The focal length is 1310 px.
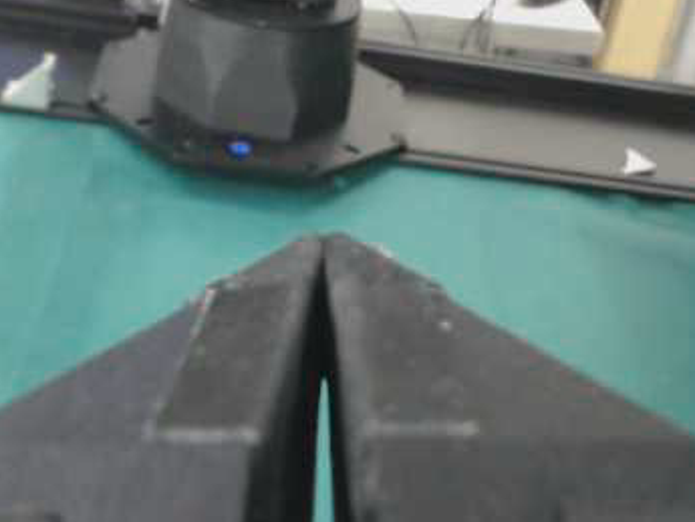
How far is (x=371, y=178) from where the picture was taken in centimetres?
77.5

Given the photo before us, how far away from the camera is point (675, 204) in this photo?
78.9 centimetres

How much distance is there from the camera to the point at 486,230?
2.435 ft

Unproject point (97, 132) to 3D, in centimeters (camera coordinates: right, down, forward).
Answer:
(-14.6, -7.5, 76.0)

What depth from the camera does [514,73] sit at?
92.3 centimetres

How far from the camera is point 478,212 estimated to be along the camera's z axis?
75.7 cm

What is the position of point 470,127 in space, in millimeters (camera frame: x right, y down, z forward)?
(82, -89, 875)

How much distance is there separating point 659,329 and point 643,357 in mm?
31

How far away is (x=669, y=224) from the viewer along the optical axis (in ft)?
2.554

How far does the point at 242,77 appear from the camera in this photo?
27.72 inches

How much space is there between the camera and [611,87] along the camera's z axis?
92.2 centimetres

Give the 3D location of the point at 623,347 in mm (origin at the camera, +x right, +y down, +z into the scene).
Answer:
(138, 43, 658)

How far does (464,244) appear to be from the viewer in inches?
28.44
